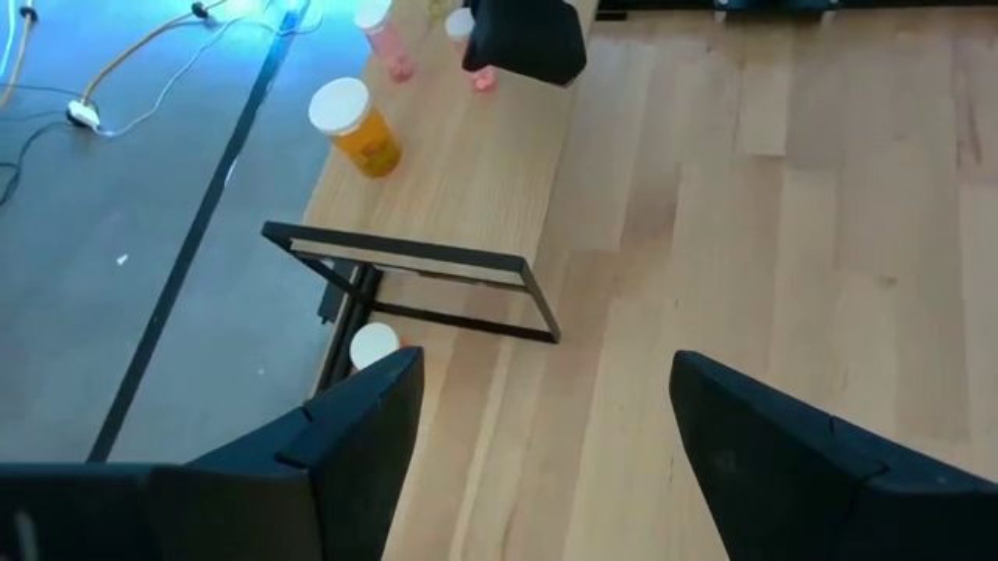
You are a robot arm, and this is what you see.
With respect to the gripper tips, the lateral displacement of the black frame rail at column 354, row 279 is 165 mm to the left.
With respect to the gripper tips, the lateral displacement of the orange medicine bottle at column 348, row 119 is 120 mm to the left.
With respect to the gripper tips, the lateral displacement of the pinkish bottle at column 376, row 31 is 110 mm to the left.
The gripper's remaining advance to be level with the pinkish bottle at column 376, row 31 is 339 mm.
In the pointing direction, the distance still to close between the jaws and the black frame rail at column 354, row 279 is 397 mm.
The up/down offset of the orange medicine bottle at column 348, row 119 from the tool axis, in the tool frame, is 45 mm up.
